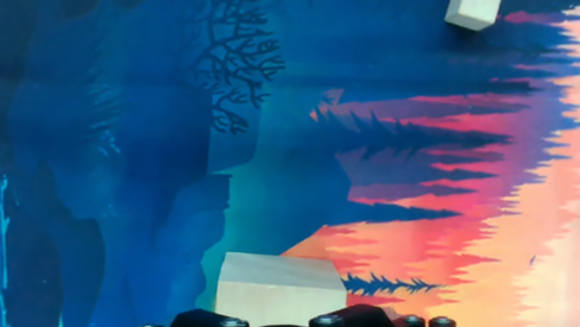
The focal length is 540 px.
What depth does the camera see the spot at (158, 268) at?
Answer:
Depth: 296 millimetres.
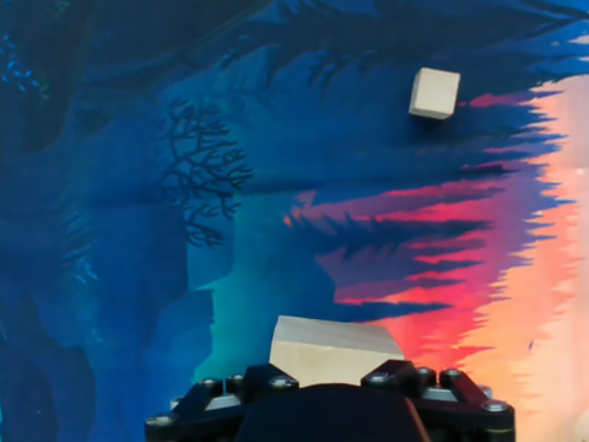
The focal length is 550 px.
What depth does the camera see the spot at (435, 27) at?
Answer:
Depth: 290 millimetres.
